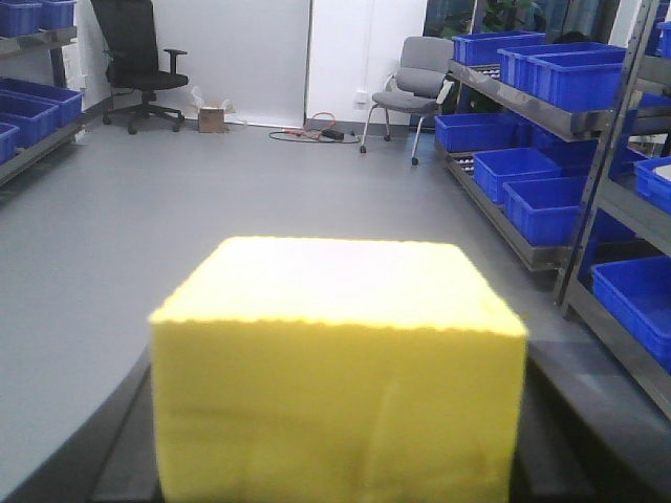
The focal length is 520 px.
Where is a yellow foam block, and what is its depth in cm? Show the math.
Position in the image: (338, 367)
Endpoints: (152, 369), (524, 369)
Size in the image = 524 - 152 = 372 px
Actual size ≈ 5.3 cm
Depth = focal length · actual size / size in the image = 520 · 5.3 / 372 = 7.4 cm
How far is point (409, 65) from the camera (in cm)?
390.2
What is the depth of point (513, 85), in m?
2.370
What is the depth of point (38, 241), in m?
2.265
